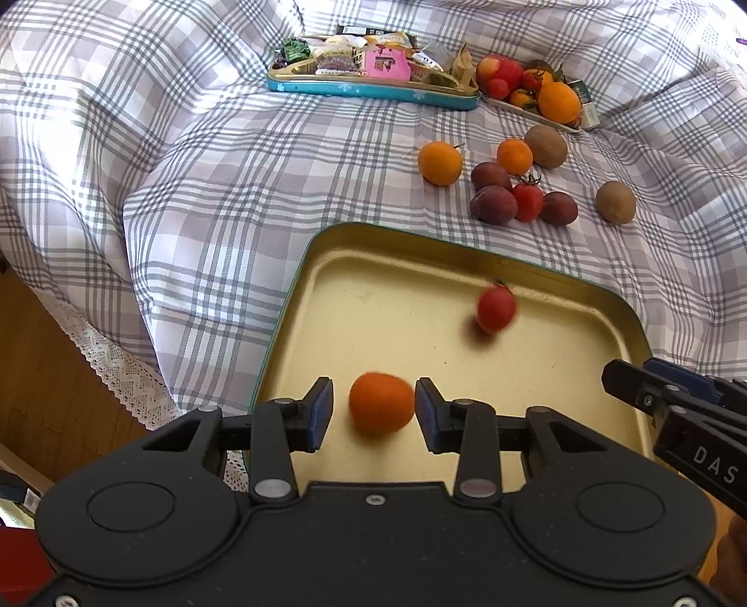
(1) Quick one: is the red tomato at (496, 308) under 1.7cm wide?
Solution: No
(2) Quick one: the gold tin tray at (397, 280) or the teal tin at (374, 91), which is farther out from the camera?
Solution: The teal tin
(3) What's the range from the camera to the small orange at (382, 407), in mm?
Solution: Approximately 186mm
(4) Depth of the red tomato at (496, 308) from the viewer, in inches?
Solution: Approximately 9.6in
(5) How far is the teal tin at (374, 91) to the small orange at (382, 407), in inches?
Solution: Approximately 15.7in
